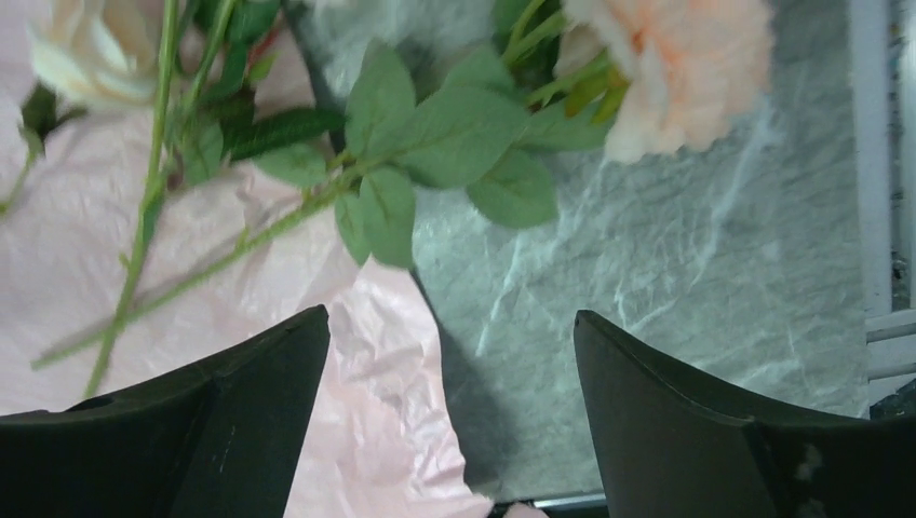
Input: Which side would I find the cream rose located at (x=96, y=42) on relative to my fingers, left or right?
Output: left
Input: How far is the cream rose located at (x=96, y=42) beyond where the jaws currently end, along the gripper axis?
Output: 8.2 centimetres
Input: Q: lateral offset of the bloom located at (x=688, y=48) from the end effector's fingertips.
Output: right by 6.5 centimetres
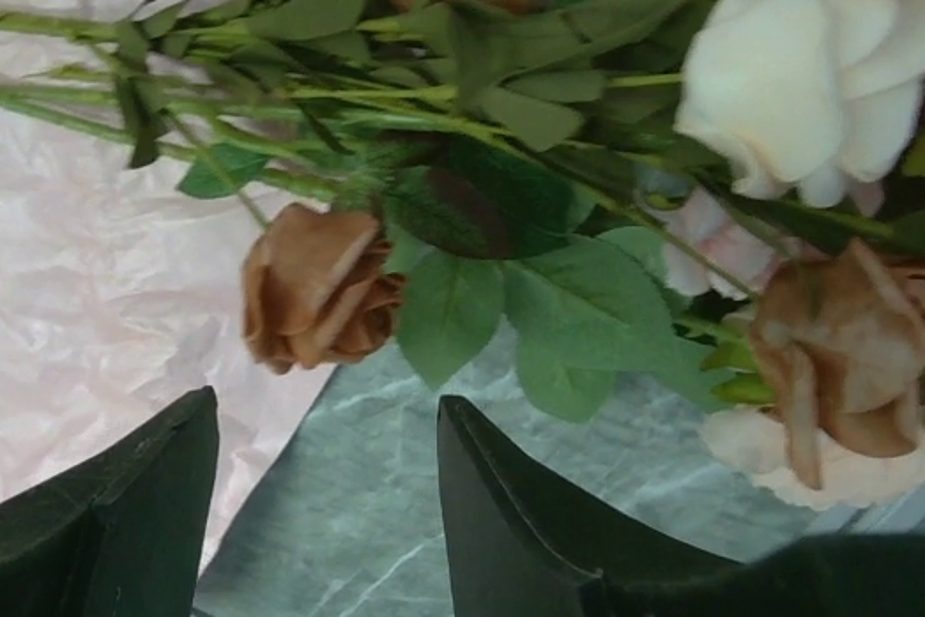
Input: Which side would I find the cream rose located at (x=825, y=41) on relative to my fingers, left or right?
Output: right
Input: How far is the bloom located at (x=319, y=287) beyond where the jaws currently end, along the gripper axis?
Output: 3.7 centimetres
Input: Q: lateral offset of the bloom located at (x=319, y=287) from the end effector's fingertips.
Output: left by 0.2 centimetres
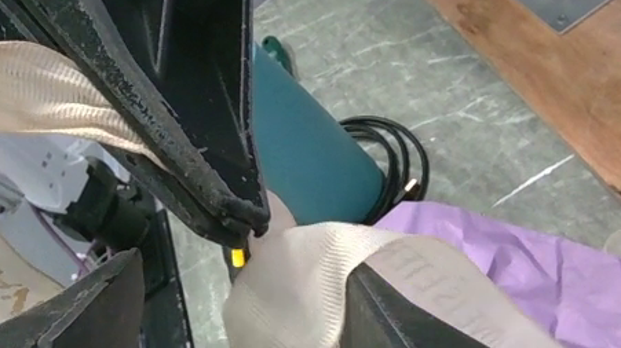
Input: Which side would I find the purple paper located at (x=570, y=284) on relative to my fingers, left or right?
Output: right
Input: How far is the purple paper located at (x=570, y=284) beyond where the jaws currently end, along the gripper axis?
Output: 13.5 centimetres
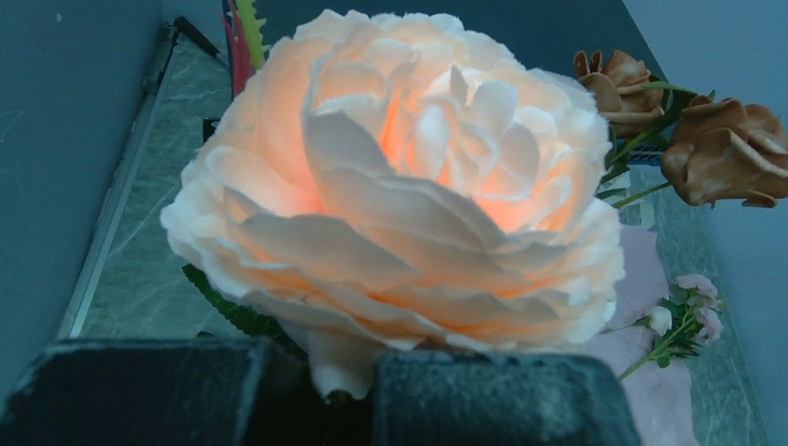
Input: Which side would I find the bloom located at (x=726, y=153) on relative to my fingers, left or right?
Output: right
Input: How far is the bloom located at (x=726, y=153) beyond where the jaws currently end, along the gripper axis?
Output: 4.4 centimetres
